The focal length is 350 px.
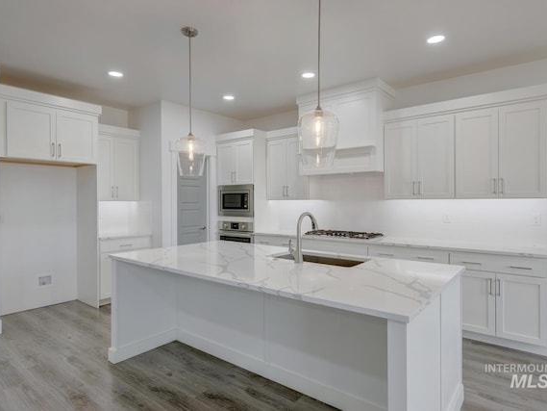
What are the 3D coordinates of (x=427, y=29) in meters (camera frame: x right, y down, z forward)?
(1.23, -1.41, 2.77)

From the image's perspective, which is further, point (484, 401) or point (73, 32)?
point (73, 32)

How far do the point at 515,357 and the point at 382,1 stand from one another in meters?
3.07

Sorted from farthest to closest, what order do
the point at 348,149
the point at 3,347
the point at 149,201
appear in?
the point at 149,201, the point at 348,149, the point at 3,347

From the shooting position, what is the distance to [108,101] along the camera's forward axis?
472 centimetres

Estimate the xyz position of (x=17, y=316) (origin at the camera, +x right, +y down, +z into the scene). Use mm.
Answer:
(-2957, 1279, 3988)

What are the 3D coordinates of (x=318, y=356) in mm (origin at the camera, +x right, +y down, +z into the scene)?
(300, 1003, 2298)

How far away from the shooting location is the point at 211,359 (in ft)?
9.54

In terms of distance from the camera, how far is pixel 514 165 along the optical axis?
3277mm

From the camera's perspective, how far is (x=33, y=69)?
358 centimetres

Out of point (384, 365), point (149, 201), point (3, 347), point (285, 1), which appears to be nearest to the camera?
point (384, 365)

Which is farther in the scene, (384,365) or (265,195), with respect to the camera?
(265,195)

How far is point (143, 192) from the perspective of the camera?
493cm

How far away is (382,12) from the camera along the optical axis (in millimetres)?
2548

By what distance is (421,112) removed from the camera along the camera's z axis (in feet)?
12.3

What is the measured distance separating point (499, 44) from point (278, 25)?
6.45 ft

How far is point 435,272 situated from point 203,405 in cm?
172

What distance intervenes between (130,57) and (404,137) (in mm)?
2975

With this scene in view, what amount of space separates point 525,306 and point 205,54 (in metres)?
3.67

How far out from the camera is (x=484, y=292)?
3209mm

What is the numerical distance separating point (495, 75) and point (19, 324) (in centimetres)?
570

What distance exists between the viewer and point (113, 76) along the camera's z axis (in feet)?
12.4

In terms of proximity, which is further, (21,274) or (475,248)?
(21,274)
